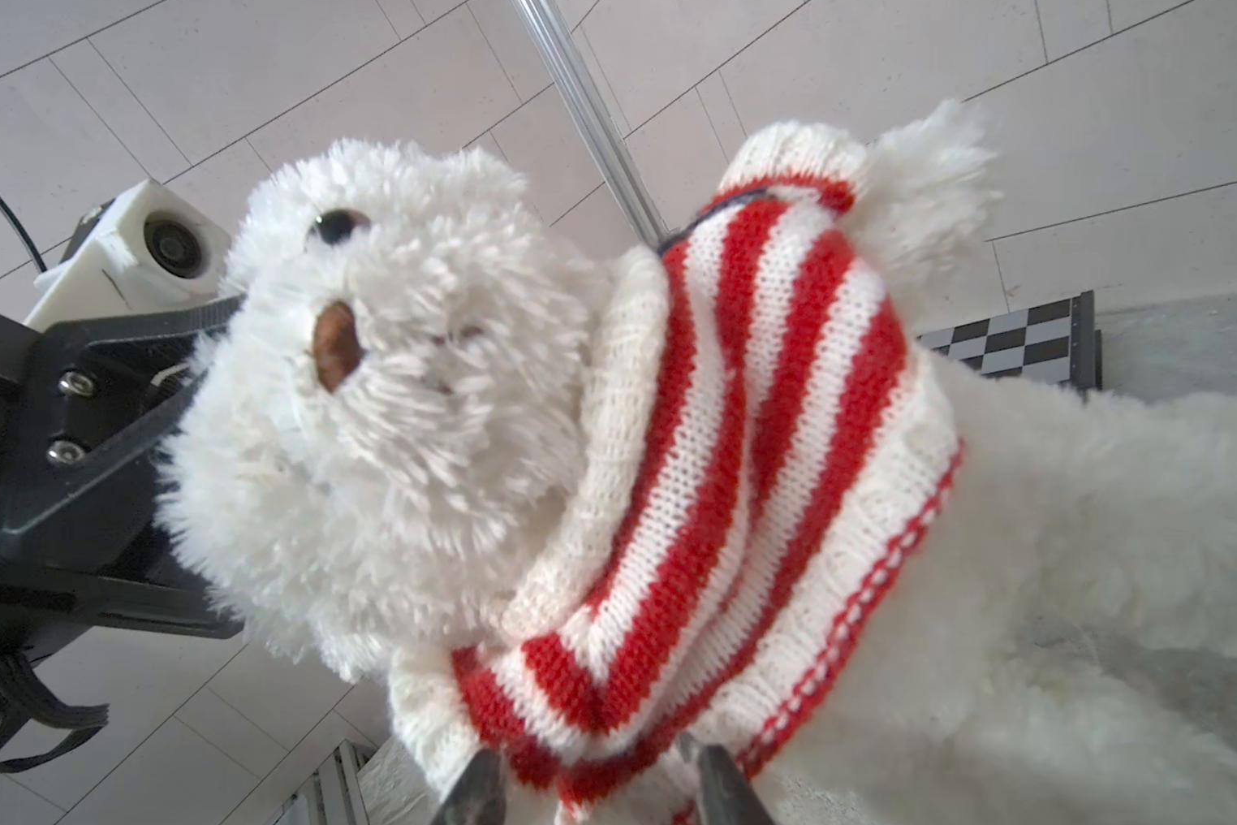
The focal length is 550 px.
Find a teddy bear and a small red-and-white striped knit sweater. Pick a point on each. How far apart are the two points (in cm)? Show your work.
Teddy bear: pixel (636, 502), depth ~ 9.3 cm
Small red-and-white striped knit sweater: pixel (788, 464), depth ~ 9.8 cm
Difference in the image plane ~ 2.8 cm
Depth difference = 9.8 - 9.3 = 0.5 cm
Total distance = sqrt(difference in the image plane**2 + depth difference**2) = sqrt(2.8**2 + 0.5**2) = 2.8 cm
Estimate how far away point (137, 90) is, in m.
0.538
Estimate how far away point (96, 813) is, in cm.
55.2
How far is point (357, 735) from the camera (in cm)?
66.8
